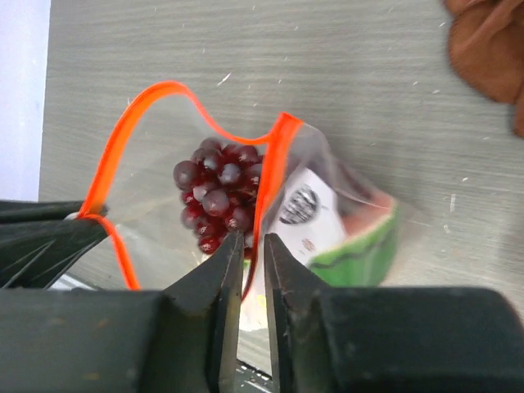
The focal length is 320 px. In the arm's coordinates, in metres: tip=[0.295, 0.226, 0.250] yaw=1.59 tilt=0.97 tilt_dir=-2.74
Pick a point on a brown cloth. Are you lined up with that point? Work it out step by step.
Brown cloth: pixel (486, 33)
Spot straight below the gripper: (356, 216)
Error right in the image ≈ 0.115 m
Error up in the image ≈ 0.161 m
Image right, in the arm's axes = (cos(yaw), sin(yaw)) = (cos(1.59), sin(1.59)) = (-0.019, 1.000)
Image up, in the arm's axes = (-sin(yaw), cos(yaw)) = (-1.000, -0.019)
Move = error right × image right + error up × image up = 0.115 × (-0.019, 1.000) + 0.161 × (-1.000, -0.019) = (-0.163, 0.112) m
New position = tip + move = (0.295, 0.226) + (-0.163, 0.112) = (0.132, 0.338) m
Distance to move = √((-0.163)² + 0.112²) = 0.198 m
Lined up (within 0.02 m)? 0.198 ≥ 0.02, so no
